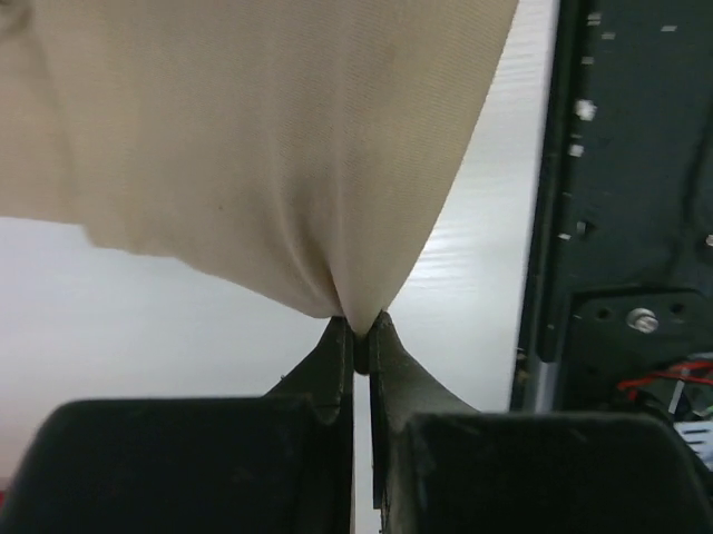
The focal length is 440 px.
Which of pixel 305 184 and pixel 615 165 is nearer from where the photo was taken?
pixel 305 184

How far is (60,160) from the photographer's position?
19.8 cm

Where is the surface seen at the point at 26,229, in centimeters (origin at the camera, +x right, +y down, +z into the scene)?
(-16.9, -1.9, 21.6)

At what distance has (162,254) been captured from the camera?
0.731 feet

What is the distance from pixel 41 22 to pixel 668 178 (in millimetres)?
286

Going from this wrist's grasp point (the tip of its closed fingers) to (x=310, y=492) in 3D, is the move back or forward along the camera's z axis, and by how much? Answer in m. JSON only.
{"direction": "back", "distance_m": 0.106}

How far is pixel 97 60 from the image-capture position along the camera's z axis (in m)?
0.177

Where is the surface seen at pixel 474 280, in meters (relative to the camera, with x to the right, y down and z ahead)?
(0.061, 0.007, 0.237)

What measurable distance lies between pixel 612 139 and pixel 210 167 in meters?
0.187

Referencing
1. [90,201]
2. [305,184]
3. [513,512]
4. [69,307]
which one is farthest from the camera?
[69,307]

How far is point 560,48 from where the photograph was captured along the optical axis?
0.187 m

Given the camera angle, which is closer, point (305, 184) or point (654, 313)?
point (305, 184)

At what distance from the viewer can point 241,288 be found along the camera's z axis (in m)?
0.235

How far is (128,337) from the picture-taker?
0.247 m

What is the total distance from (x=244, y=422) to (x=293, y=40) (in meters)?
0.167

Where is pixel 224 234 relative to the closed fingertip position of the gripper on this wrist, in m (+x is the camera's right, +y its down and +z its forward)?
(-0.067, -0.035, 0.059)

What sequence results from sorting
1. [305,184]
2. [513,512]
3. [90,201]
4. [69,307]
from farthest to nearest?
1. [69,307]
2. [90,201]
3. [305,184]
4. [513,512]

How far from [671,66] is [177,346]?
0.931ft

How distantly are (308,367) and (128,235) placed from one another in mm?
164

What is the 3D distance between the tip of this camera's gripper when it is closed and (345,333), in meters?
0.030

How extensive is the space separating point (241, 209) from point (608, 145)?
17.5 cm

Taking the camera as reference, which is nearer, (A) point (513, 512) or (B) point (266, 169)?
(A) point (513, 512)

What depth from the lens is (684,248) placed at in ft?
0.740

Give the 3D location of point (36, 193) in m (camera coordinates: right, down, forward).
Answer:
(-0.155, -0.036, 0.205)

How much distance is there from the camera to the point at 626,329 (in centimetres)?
24.2

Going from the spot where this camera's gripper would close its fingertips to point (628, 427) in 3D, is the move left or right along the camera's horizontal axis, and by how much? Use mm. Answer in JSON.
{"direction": "right", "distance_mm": 19}

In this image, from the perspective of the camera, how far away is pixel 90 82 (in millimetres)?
181
